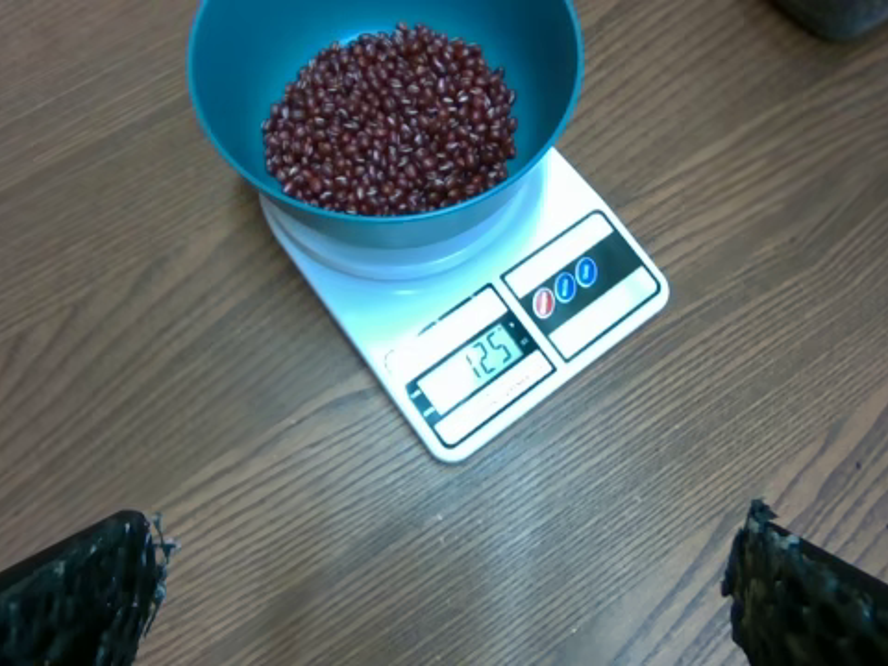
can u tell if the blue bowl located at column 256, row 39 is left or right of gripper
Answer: left
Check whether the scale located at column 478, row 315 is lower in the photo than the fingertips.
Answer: no
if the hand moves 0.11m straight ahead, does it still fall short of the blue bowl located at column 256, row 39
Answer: yes
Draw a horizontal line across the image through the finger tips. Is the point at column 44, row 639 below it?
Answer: yes
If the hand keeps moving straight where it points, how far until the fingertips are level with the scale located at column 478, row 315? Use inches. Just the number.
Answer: 8.1
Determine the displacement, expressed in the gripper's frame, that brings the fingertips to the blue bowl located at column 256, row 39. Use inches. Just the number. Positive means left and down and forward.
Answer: (3.7, -2.9, 9.8)
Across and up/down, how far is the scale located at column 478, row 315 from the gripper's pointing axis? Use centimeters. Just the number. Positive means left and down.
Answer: (-1.4, 5.2)
